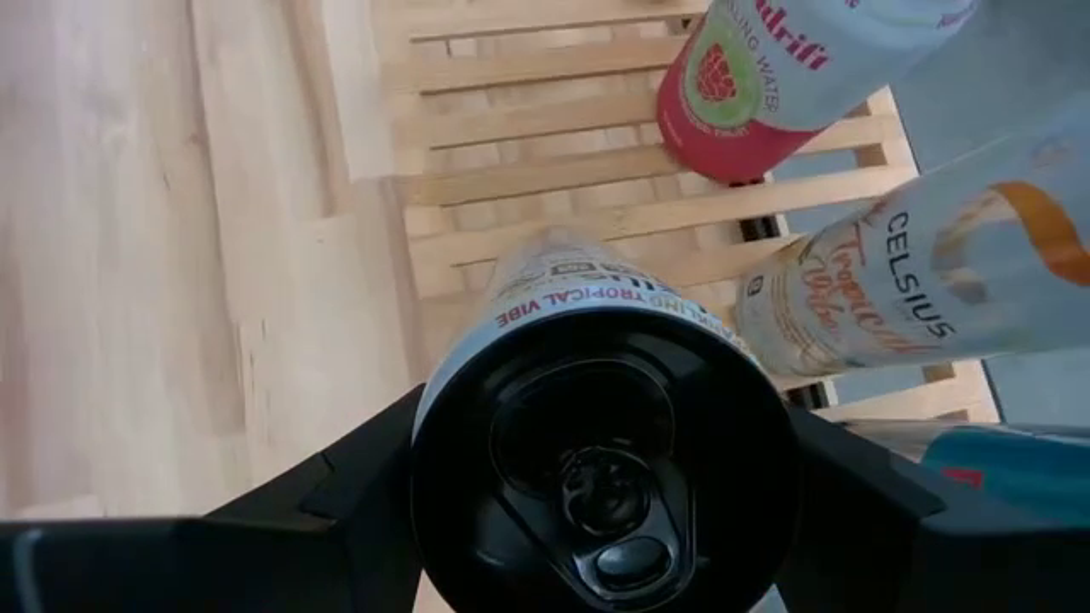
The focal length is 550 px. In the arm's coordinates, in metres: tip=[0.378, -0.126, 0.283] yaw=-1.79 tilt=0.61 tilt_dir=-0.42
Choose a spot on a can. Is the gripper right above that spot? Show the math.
Can: at (600, 435)
Where the gripper would land: (593, 403)
Gap right in the picture ≈ -0.007 m
Gap up in the picture ≈ -0.007 m
Picture right, in the arm's axes = (cos(yaw), sin(yaw)) = (cos(-1.79), sin(-1.79)) = (-0.217, -0.976)
Picture up, in the arm's axes = (-sin(yaw), cos(yaw)) = (0.976, -0.217)
Move = gap right × picture right + gap up × picture up = -0.007 × (-0.217, -0.976) + (-0.007) × (0.976, -0.217) = (-0.005, 0.008) m
Goal = tip + move = (0.378, -0.126) + (-0.005, 0.008) = (0.373, -0.118) m
Length of the move = √((-0.005)² + 0.008²) = 0.009 m
Lined up (within 0.02 m)? 0.009 < 0.02, so yes
